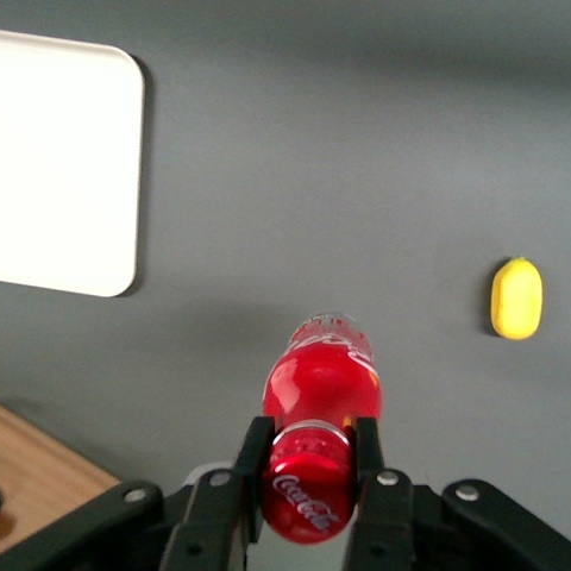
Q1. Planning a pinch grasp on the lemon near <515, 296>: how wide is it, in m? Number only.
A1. 0.052

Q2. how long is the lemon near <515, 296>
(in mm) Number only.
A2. 86

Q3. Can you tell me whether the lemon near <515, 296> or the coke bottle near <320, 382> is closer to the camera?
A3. coke bottle

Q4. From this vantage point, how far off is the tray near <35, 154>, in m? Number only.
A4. 0.496

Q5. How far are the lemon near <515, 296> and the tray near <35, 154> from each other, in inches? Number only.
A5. 21.0

